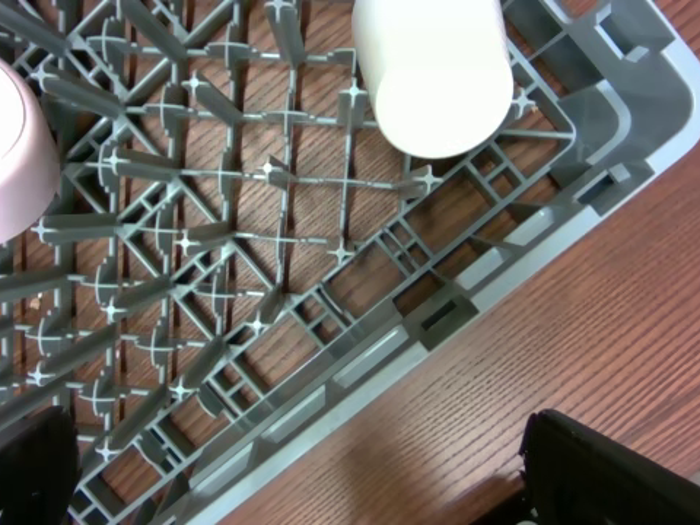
further back: the cup located at x=436, y=73 or the grey dish rack located at x=320, y=350	The grey dish rack.
3D dist the point at x=533, y=129 to the cup located at x=436, y=73	13.1 centimetres.
the point at x=570, y=180 camera distance	29.0 centimetres.
the point at x=175, y=353 depth	31.2 centimetres.
depth to the point at x=468, y=187	31.1 centimetres.
